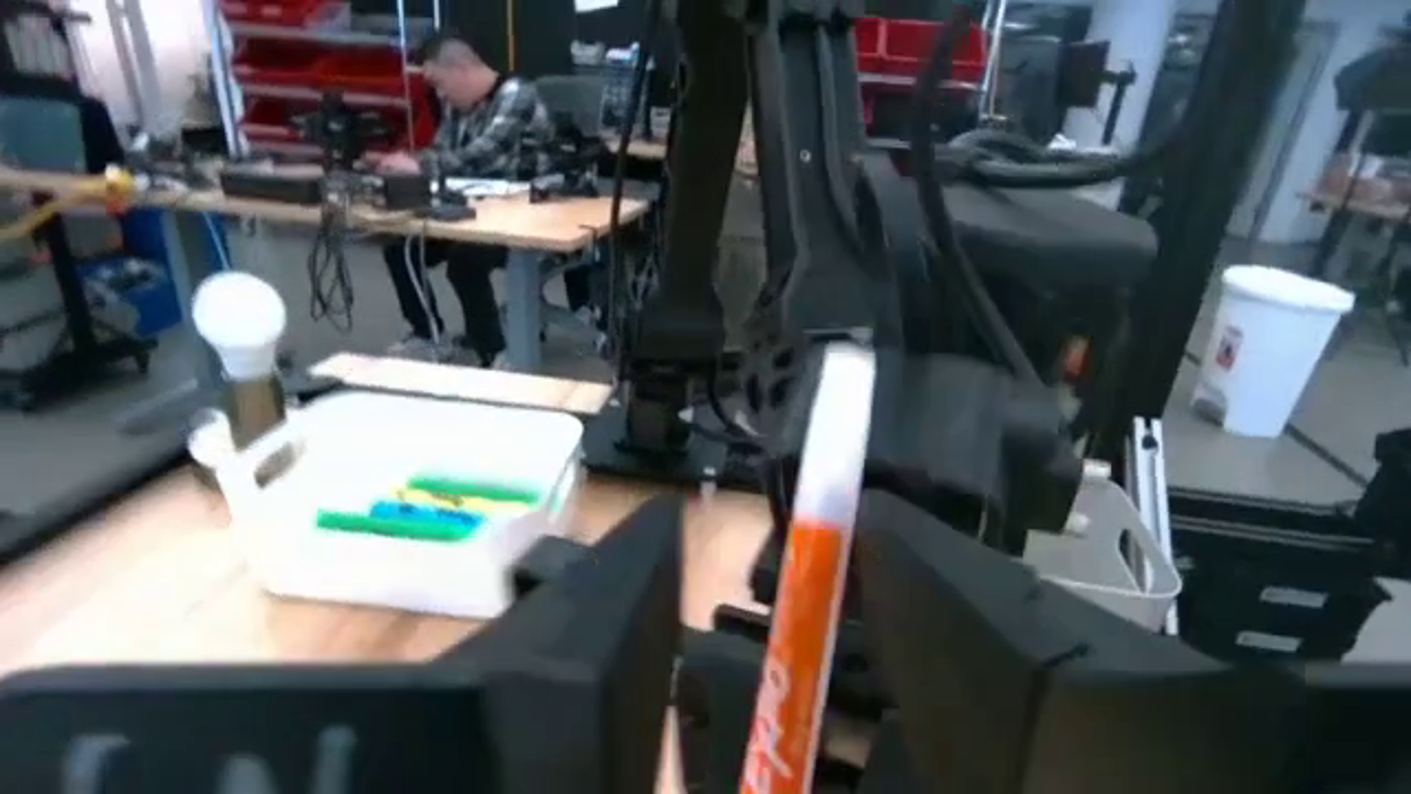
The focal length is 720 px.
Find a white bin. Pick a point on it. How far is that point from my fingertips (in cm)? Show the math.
Where the fingertips would meet: at (777, 529), depth ≈ 11.0 cm
White bin: at (1282, 312), depth ≈ 267.7 cm
Ahead = object depth − fingertip depth = 267.7 − 11.0 = 256.7 cm
Right of the fingertips ≈ 215.1 cm
Down from the fingertips ≈ -36.7 cm
Total distance = √(ahead² + right² + down²) = √(256.7² + 215.1² + (-36.7)²) = 336.9 cm
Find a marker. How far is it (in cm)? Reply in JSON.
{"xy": [810, 541], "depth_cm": 11.7}
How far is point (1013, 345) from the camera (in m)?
0.190
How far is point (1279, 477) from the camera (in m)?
2.569
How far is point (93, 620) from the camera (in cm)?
40.9
